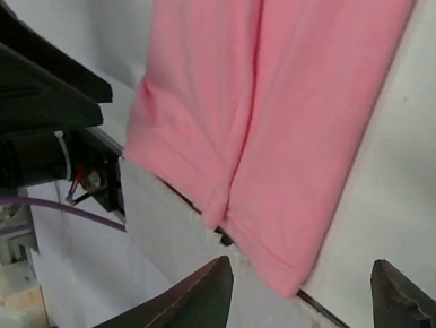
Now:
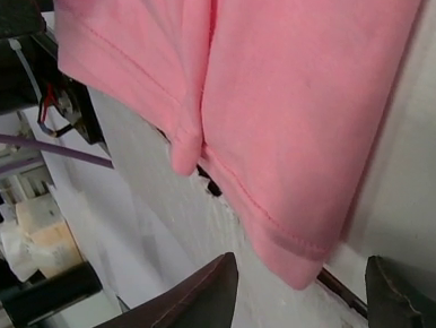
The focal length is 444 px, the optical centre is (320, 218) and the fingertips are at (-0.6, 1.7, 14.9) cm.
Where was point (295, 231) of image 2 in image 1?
[287, 260]
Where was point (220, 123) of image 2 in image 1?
[243, 197]
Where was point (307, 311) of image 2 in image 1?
[288, 320]
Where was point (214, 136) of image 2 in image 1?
[236, 204]
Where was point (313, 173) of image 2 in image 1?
[302, 225]
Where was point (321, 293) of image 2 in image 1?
[298, 304]
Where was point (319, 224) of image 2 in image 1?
[301, 255]
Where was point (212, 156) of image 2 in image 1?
[232, 217]
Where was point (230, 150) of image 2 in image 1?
[248, 213]
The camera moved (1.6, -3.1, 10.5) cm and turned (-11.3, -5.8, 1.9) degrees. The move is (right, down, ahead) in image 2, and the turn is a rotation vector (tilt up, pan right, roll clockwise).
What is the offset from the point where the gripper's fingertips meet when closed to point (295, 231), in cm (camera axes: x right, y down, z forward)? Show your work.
In image 1: (287, 260)
Lens distortion: small
Corrected for the turn = (287, 260) rotated by (11.3, 5.8, -1.9) degrees = (332, 172)
Parallax in y = 172 - 231 = -59 px
Pixels from centre = 172 - 218 = -46 px
Depth = (focal length * move down - pixels from centre * move ahead) / parallax = (444 * (-3.1) - (-46) * 10.5) / (-59) = (-1376.4 - (-483)) / (-59) = -893.4 / (-59) = 15.1 cm
Right of the camera = (x - centre x) * depth / focal length = (295 - 320) * 15.1 / 444 = -0.9 cm
Down from the camera = (y - centre y) * depth / focal length = (231 - 218) * 15.1 / 444 = 0.4 cm
From the fingertips = (right, down, depth) - fingertips = (-0.9, 0.4, 15.1) - (-0.6, 1.7, 14.9) = (-0.3, -1.3, 0.2) cm
Between the fingers? maybe
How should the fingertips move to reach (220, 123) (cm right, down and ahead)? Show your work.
In image 1: (243, 197)
Lens distortion: small
Corrected for the turn = (243, 197) rotated by (11.3, 5.8, -1.9) degrees = (285, 110)
Parallax in x = 285 - 220 = 65 px
Pixels from centre = 285 - 320 = -35 px
Depth = (focal length * move right - pixels from centre * move ahead) / parallax = (444 * 1.6 - (-35) * 10.5) / 65 = (710.4 - (-367.5)) / 65 = 1077.9 / 65 = 16.6 cm
Right of the camera = (x - centre x) * depth / focal length = (220 - 320) * 16.6 / 444 = -3.7 cm
Down from the camera = (y - centre y) * depth / focal length = (123 - 218) * 16.6 / 444 = -3.6 cm
From the fingertips = (right, down, depth) - fingertips = (-3.7, -3.6, 16.6) - (-0.6, 1.7, 14.9) = (-3.1, -5.3, 1.7) cm
Between the fingers? no
